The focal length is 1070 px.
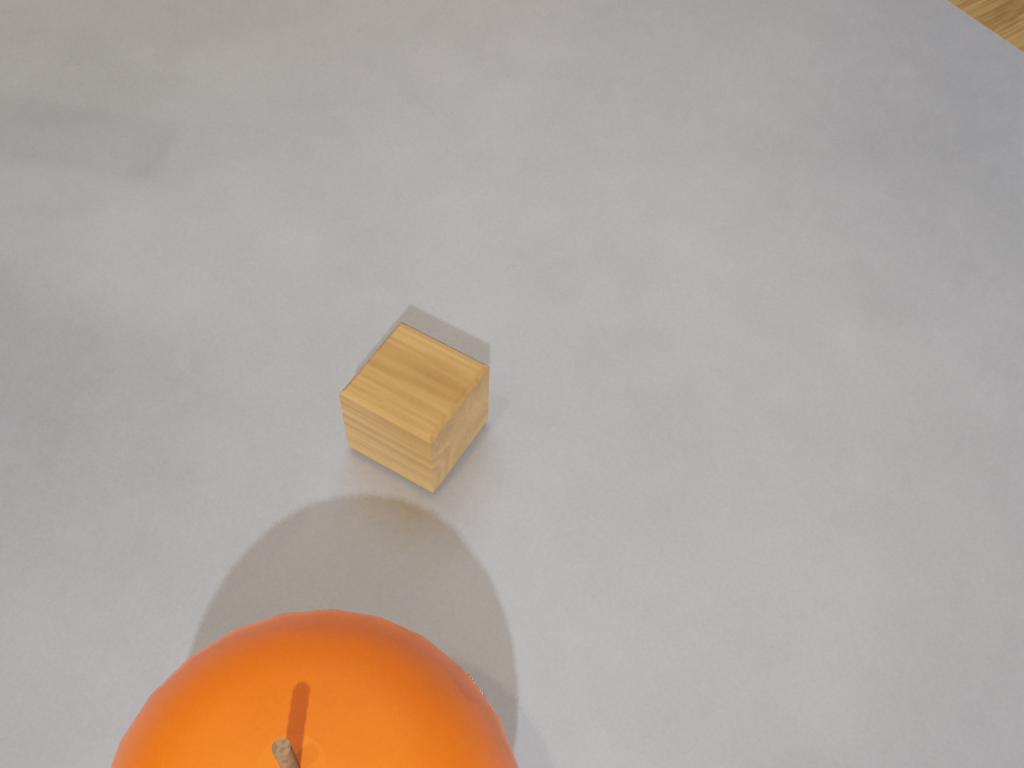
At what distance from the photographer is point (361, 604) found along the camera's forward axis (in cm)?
23.1

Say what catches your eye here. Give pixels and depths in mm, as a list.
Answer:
- cube (416,405): 232 mm

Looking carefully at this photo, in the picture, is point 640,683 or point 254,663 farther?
point 640,683

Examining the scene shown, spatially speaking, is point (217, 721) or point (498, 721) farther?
point (498, 721)

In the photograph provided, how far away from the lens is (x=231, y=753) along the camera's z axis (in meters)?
0.152

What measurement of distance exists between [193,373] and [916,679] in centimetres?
18.0

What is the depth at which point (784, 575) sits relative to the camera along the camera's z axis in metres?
0.238

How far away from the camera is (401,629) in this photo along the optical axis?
0.180 meters

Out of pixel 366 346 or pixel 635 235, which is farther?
pixel 635 235

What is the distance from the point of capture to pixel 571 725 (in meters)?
0.217

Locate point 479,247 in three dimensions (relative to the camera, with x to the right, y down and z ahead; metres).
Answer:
(-0.009, -0.037, 0.290)

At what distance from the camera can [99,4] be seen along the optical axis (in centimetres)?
34.4

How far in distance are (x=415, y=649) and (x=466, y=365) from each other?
8.1cm

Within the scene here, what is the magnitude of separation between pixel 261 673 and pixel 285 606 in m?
0.070

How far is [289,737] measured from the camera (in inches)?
6.00

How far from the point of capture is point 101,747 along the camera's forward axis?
211 mm

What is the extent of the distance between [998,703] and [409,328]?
0.149m

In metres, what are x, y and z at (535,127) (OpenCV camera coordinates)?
(0.007, -0.076, 0.318)
